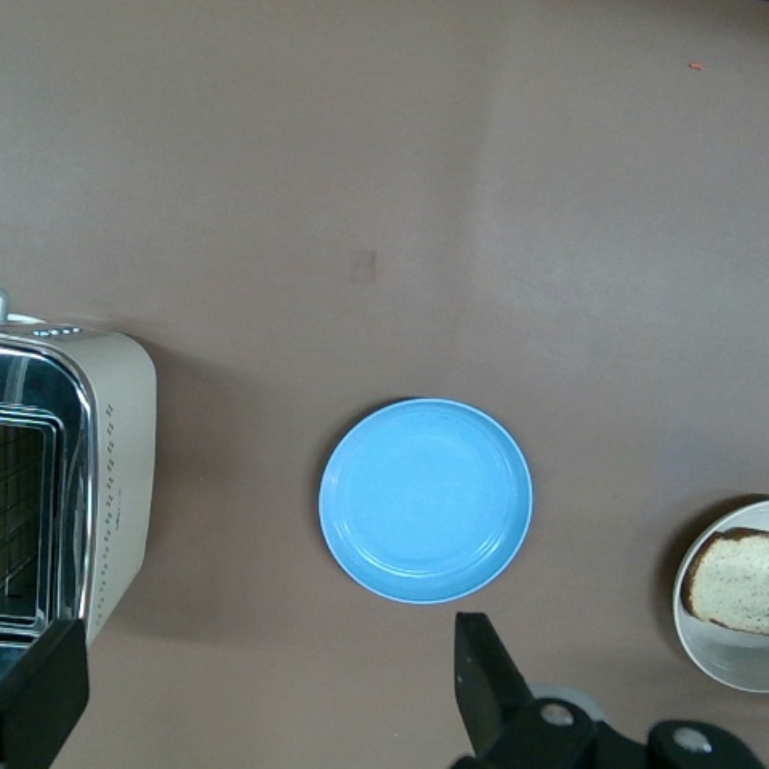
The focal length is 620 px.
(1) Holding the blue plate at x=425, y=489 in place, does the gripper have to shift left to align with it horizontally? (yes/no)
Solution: No
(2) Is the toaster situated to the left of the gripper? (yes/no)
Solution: Yes
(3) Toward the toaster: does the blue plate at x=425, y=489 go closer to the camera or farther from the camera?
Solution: Closer
